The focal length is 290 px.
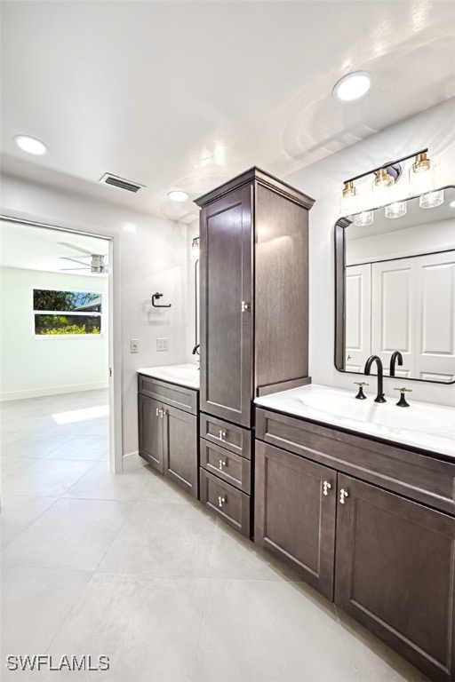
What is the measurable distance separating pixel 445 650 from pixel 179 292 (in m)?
2.95

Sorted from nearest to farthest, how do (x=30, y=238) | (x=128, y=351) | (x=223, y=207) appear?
1. (x=223, y=207)
2. (x=128, y=351)
3. (x=30, y=238)

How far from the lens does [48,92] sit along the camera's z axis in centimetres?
144

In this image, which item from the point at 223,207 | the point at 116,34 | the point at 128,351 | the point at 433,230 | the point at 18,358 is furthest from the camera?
the point at 18,358

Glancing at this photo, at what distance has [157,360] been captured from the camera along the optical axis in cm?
300

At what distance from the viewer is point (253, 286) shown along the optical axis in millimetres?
1672

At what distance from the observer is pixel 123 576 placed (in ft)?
5.21

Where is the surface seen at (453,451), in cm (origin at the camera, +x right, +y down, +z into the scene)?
(75, 37, 97)

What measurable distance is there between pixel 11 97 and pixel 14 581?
2498 millimetres

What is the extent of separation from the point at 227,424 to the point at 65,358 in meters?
5.47

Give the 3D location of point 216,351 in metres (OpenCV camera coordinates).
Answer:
(-0.07, 0.07, 1.93)

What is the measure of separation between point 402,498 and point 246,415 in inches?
33.1

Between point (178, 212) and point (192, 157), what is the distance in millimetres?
936

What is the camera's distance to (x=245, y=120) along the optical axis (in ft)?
5.34

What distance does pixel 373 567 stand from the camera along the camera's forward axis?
3.86 ft

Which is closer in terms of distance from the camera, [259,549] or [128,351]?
[259,549]

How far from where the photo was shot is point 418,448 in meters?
1.05

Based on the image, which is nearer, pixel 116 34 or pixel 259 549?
pixel 116 34

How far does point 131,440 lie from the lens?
2.81 metres

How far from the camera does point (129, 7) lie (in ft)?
3.49

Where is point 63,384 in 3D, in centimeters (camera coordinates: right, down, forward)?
(-342, 92, 611)

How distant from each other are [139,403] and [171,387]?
646 millimetres
